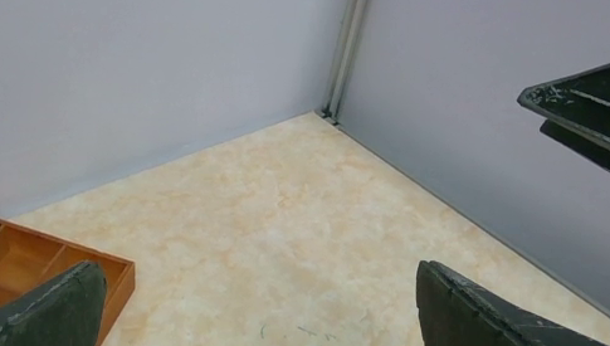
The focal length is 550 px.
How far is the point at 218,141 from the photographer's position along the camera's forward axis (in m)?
0.94

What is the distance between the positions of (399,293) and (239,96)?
1.397ft

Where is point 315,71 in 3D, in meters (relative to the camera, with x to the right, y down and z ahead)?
(0.016, -0.192, 1.047)

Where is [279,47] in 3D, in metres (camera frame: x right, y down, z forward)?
(-0.045, -0.213, 0.940)

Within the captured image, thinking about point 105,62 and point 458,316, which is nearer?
point 458,316

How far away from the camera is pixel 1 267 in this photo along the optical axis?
62.7cm

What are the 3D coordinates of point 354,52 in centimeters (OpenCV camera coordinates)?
(9.0, -22.7, 105.3)

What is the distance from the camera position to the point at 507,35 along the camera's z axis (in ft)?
2.77

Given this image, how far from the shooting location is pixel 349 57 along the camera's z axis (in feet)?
3.47

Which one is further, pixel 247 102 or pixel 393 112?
pixel 393 112

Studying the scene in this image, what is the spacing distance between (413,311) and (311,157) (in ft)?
1.12

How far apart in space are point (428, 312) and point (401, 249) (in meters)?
0.69

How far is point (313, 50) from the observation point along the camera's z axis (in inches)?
39.72

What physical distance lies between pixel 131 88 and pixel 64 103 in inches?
3.96

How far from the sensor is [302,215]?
2.716 ft

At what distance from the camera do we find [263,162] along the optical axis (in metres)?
0.92

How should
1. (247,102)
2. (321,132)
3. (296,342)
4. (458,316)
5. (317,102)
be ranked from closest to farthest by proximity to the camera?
(458,316), (296,342), (247,102), (321,132), (317,102)

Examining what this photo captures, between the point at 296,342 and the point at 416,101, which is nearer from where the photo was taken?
the point at 296,342

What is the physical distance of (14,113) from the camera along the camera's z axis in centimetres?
65.3

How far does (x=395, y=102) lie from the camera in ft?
3.37

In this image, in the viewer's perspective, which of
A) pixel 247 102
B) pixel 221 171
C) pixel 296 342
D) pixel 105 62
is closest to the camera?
pixel 296 342

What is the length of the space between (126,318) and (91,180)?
26.2 cm

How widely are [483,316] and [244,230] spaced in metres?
0.69
